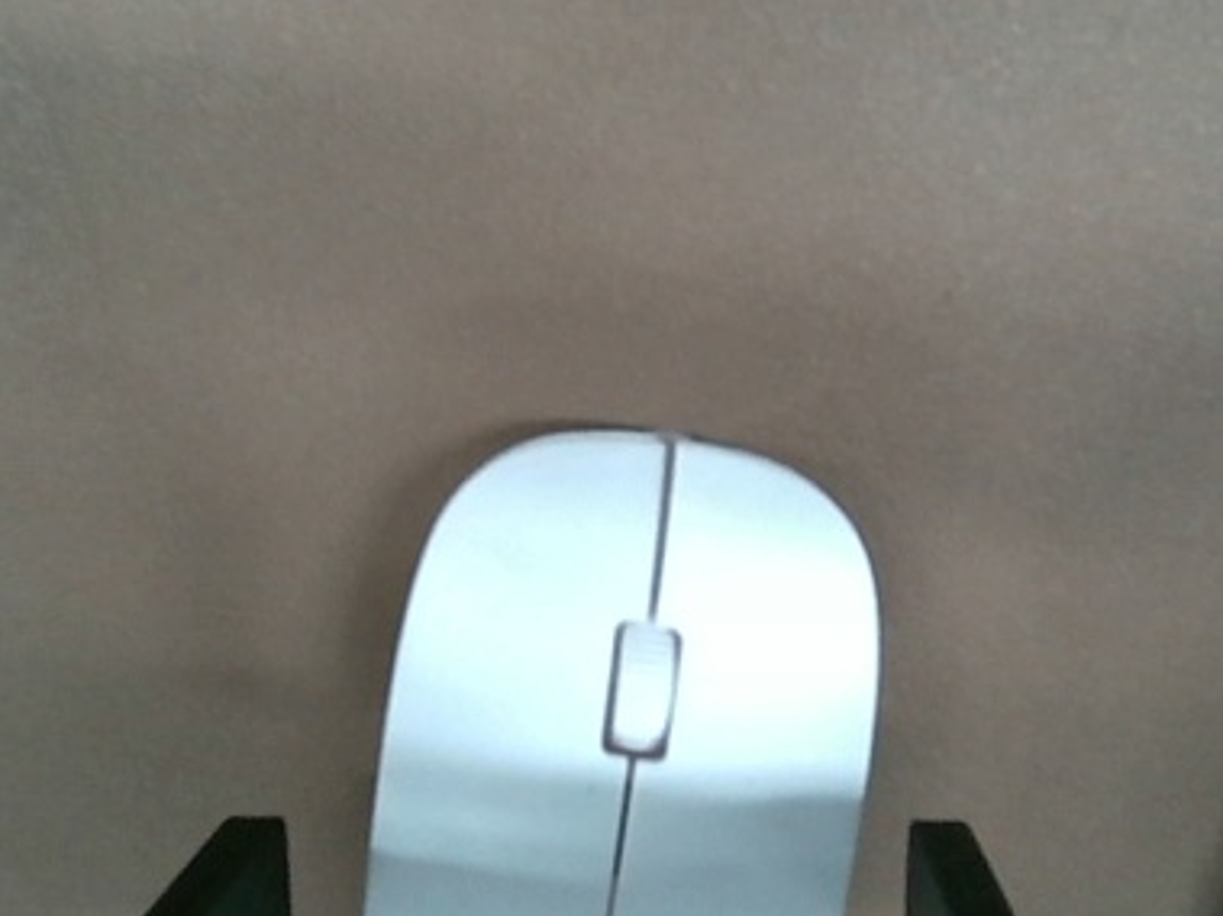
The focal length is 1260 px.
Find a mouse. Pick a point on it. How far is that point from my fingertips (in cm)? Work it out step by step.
Where the fingertips would meet: pixel (596, 915), depth ~ 16.4 cm
Mouse: pixel (624, 759), depth ~ 13.5 cm
Ahead = object depth - fingertip depth = 13.5 - 16.4 = -2.9 cm
Right of the fingertips ~ 0.5 cm
Down from the fingertips ~ -2.8 cm
Straight-line distance = sqrt(ahead**2 + right**2 + down**2) = sqrt((-2.9)**2 + 0.5**2 + (-2.8)**2) = 4.1 cm
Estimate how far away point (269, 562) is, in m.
0.15
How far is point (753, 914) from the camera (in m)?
0.14
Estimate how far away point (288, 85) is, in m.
0.14
